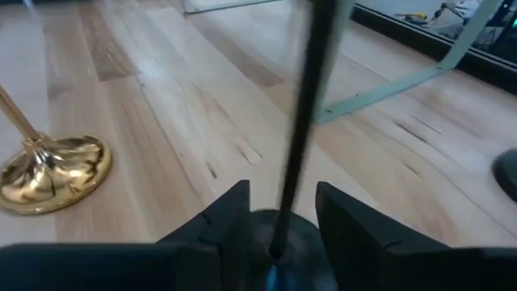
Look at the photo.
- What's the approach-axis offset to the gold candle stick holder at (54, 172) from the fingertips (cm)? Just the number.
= 4.7
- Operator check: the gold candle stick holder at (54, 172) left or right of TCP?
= left
